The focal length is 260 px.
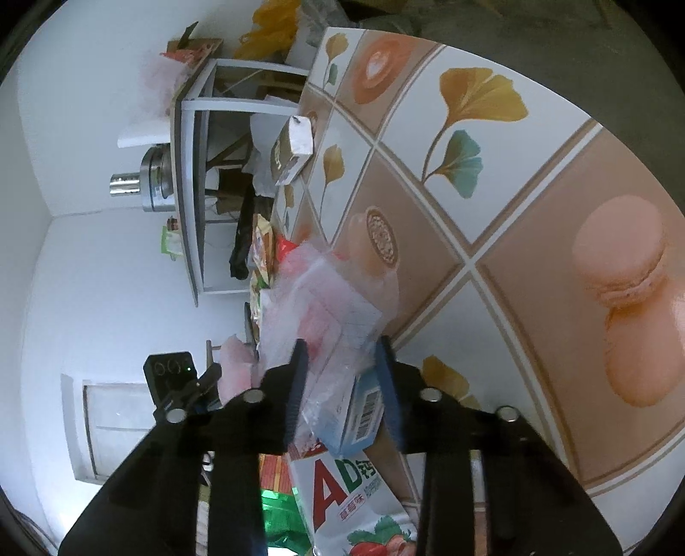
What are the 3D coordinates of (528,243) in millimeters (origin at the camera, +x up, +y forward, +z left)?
(13, 70, -63)

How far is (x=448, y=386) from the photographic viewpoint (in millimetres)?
103

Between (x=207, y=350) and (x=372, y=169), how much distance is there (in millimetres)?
1720

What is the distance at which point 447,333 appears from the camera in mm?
105

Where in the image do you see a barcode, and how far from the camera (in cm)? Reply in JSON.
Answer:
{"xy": [366, 414], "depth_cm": 13.4}

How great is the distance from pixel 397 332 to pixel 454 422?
7.5cm

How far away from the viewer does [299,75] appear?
1051 millimetres

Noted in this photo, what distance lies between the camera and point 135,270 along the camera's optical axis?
5.899 feet

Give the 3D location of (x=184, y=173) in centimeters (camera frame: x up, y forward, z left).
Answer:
(34.8, 68.2, 49.5)

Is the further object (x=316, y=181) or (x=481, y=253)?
(x=316, y=181)

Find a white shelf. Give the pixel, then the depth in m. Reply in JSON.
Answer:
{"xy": [193, 192], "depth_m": 0.788}

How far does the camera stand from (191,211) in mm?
847

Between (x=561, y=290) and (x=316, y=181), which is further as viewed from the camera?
(x=316, y=181)

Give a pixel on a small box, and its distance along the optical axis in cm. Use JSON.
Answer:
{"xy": [293, 149], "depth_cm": 23.8}

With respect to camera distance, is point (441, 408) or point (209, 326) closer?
point (441, 408)

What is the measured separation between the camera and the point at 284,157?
252 mm

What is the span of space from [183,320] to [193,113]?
168.7 cm

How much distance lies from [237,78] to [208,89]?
1.753ft

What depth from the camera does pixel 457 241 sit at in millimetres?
99

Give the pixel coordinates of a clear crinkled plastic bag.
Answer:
(326, 308)

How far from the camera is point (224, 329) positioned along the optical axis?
185.9 cm
